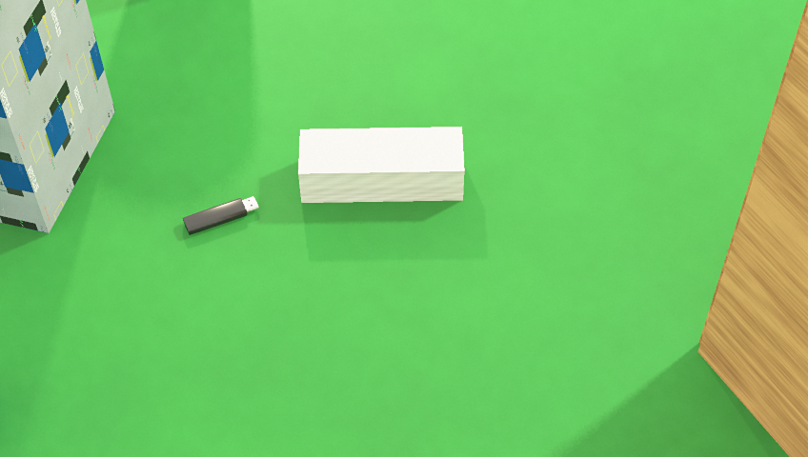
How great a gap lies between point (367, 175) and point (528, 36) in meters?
0.158

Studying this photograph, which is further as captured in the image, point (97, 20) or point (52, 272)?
point (97, 20)

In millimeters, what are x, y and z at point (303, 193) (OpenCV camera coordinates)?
(-54, -19, 713)

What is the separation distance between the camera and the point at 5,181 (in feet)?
2.226

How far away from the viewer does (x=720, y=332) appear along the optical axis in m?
0.632

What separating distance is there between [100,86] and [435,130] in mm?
186

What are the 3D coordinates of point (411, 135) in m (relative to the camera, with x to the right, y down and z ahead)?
(0.004, -0.050, 0.715)

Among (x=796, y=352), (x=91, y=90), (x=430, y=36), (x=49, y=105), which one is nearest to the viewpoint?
(x=796, y=352)

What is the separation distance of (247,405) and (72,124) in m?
0.184

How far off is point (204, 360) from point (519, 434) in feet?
0.523

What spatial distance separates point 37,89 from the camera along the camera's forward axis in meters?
0.659

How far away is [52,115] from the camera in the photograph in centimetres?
68.2

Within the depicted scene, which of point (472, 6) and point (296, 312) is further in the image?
point (472, 6)

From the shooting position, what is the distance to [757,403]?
24.80 inches

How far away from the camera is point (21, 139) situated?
0.653m

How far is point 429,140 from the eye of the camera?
2.340 ft

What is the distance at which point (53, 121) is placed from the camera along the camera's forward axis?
0.684 metres
